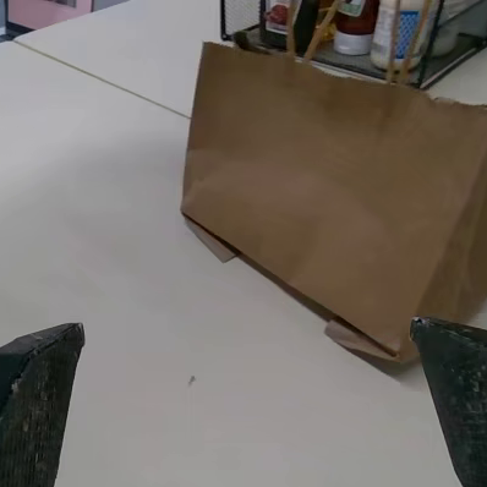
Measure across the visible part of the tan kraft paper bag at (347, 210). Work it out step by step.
True span ~ 14.1 cm
Edges: (327, 332), (370, 83)
Span in pixels = sqrt((370 - 327)**2 + (332 - 83)**2) = 253 px
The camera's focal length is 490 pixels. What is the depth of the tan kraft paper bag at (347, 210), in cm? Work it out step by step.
Depth = focal length * true span / span in pixels = 490 * 14.1 / 253 = 27.3 cm
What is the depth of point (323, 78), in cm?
26.6
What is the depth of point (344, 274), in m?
0.276
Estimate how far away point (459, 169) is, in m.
0.223
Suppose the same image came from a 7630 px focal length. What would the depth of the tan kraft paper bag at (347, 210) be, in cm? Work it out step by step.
Depth = focal length * true span / span in pixels = 7630 * 14.1 / 253 = 425.2 cm
